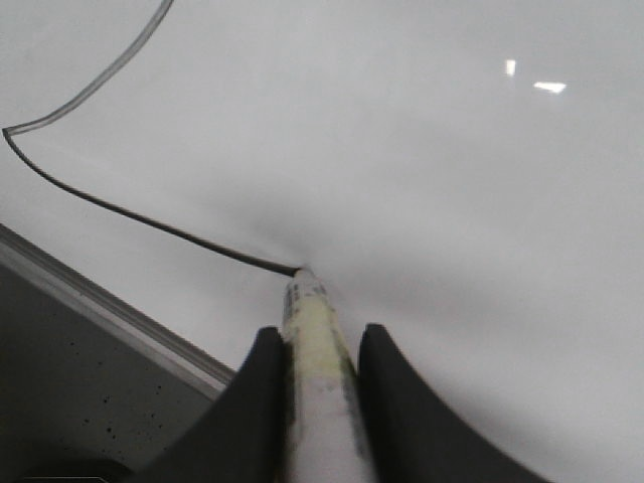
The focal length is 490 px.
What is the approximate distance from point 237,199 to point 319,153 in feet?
0.120

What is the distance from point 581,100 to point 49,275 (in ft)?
0.719

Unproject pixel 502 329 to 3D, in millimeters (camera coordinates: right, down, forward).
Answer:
(57, 32, 161)

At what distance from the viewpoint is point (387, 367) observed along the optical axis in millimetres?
94

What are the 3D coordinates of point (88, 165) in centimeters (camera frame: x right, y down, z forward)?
(-9.2, -2.5, 19.2)

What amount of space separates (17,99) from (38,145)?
19mm

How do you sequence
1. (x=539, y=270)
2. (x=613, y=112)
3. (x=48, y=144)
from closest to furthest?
(x=613, y=112)
(x=539, y=270)
(x=48, y=144)

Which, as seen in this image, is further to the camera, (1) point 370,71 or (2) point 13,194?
(2) point 13,194

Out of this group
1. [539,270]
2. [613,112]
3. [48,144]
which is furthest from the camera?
[48,144]

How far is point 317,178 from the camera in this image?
16.1cm

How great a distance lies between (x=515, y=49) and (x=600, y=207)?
1.97 inches

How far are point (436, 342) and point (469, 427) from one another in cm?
9.8

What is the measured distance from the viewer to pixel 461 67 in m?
0.133

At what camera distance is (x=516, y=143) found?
0.456 ft

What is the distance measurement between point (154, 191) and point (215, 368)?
0.257 feet

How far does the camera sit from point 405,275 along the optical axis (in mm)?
165

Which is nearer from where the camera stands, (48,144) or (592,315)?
(592,315)

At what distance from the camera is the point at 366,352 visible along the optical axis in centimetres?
10.4

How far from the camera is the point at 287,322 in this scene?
0.403 ft

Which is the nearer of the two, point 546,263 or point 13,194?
point 546,263

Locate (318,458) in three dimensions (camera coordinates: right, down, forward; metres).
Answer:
(-0.001, 0.034, 0.074)

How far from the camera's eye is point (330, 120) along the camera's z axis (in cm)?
15.1

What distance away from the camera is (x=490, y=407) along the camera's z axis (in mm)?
172
